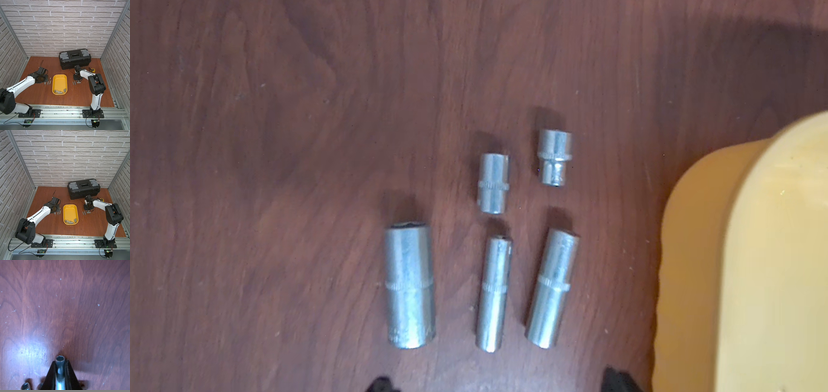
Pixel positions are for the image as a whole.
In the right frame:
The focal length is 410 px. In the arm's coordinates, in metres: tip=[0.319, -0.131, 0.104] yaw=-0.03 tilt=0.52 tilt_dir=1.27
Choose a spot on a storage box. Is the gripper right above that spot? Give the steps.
Storage box: at (813, 286)
Going straight down, the gripper lands at: (478, 280)
Offset right in the image ≈ 0.174 m
Offset up in the image ≈ -0.012 m
Image right, in the arm's axes = (cos(yaw), sin(yaw)) = (cos(-0.03), sin(-0.03)) = (1.000, -0.030)
Image up, in the arm's axes = (-sin(yaw), cos(yaw)) = (0.030, 1.000)
Move = offset right × image right + offset up × image up = 0.174 × (1.000, -0.030) + (-0.012) × (0.030, 1.000) = (0.174, -0.017) m
Goal = tip + move = (0.319, -0.131) + (0.174, -0.017) = (0.493, -0.148) m
Distance to move = √(0.174² + (-0.017)²) = 0.175 m
Lined up (within 0.02 m)? 0.175 ≥ 0.02, so no
